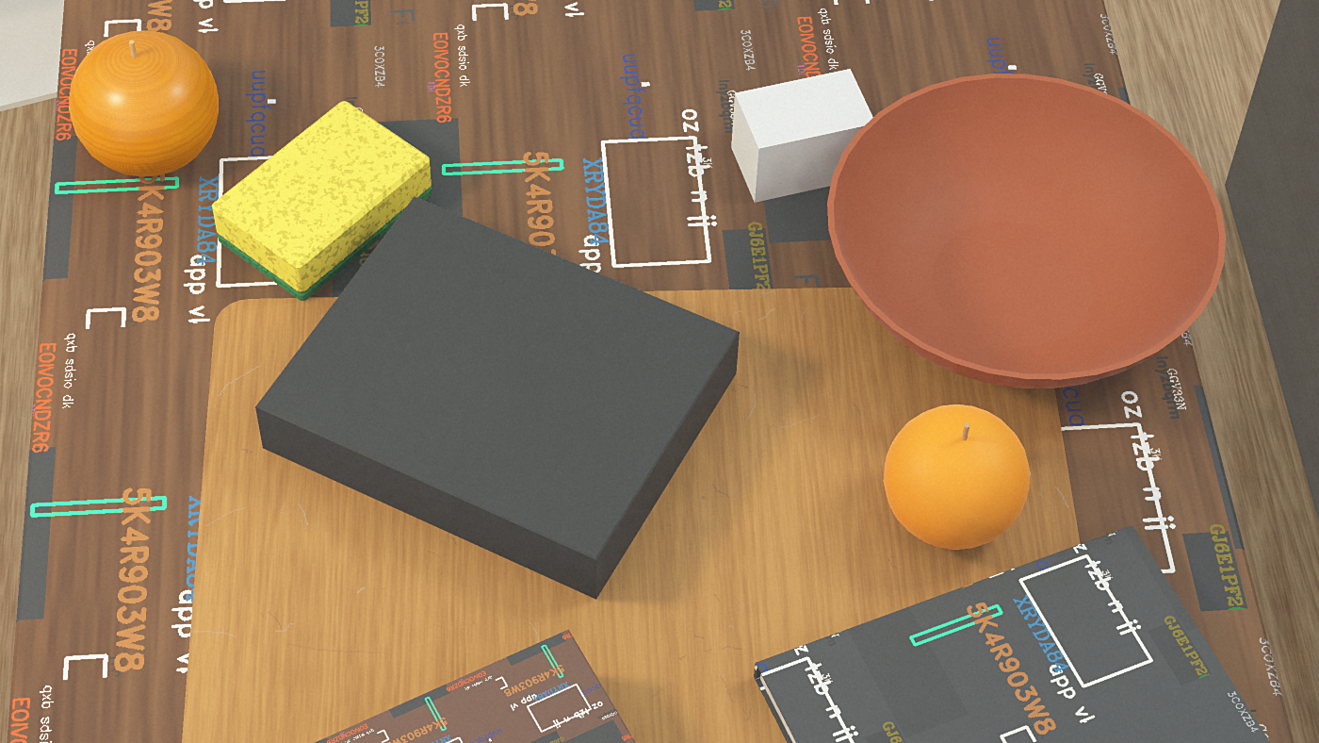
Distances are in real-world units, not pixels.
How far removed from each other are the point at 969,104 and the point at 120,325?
430mm

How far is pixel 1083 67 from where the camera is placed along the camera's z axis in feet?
4.431

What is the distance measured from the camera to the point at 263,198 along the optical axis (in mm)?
1248

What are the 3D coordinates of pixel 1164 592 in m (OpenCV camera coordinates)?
(0.224, 0.098, 1.142)

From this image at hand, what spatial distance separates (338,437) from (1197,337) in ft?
3.736

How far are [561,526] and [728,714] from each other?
0.110 meters

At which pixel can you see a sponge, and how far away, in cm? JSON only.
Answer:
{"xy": [321, 200], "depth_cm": 124.8}

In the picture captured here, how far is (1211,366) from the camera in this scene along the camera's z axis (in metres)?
2.111

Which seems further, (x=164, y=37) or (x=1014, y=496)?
(x=164, y=37)

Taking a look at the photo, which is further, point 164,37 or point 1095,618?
point 164,37

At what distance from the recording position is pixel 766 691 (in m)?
1.122

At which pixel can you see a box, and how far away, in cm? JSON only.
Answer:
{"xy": [500, 394], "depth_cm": 117.3}

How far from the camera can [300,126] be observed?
1.314 metres

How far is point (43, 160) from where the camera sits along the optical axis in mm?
2217

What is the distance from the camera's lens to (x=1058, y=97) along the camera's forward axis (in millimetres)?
1275

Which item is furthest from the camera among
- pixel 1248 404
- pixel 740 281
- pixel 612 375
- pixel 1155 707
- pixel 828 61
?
pixel 1248 404

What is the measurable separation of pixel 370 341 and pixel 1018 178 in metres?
0.339

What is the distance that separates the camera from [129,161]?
1257mm

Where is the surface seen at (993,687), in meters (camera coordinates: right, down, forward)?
(0.144, 0.137, 1.112)
